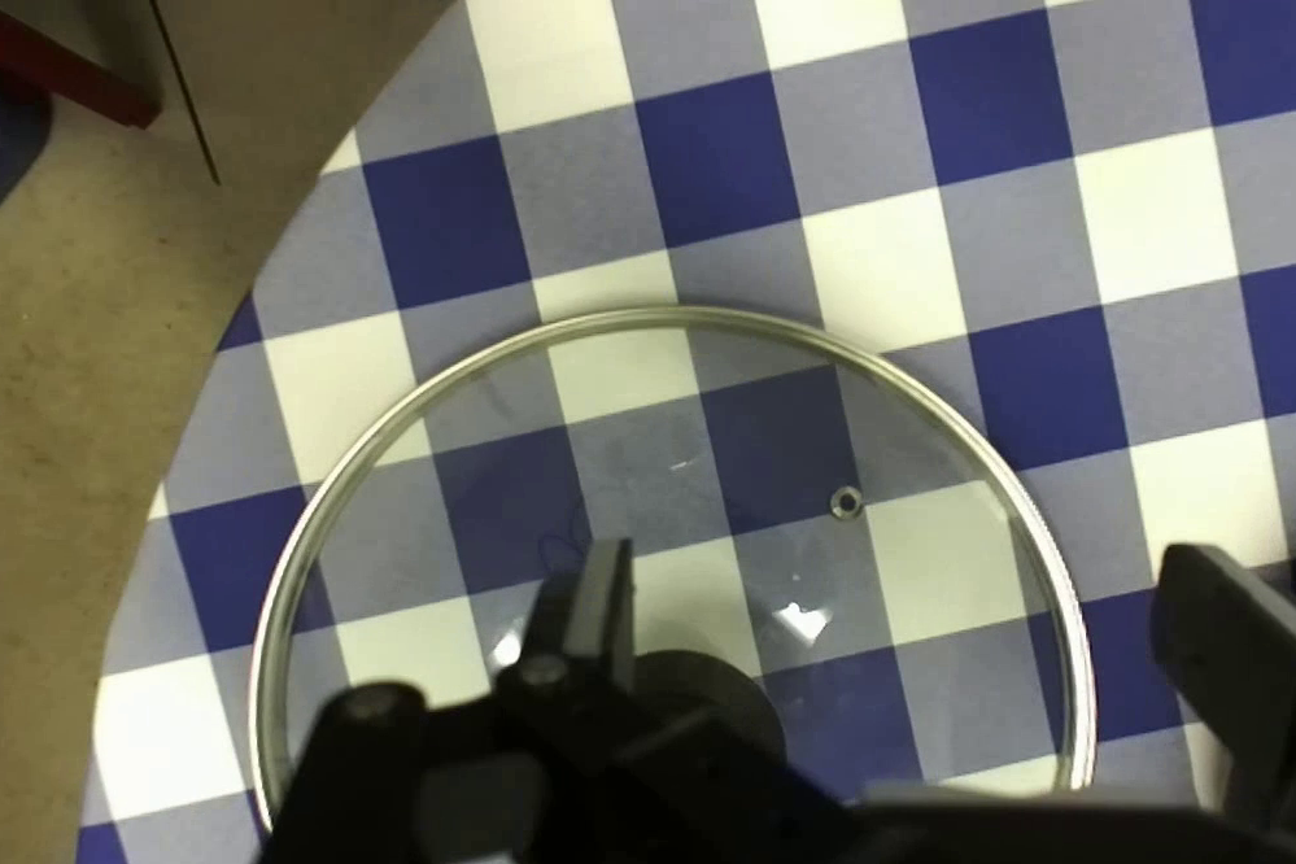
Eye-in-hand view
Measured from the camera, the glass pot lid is 27.9 centimeters away.
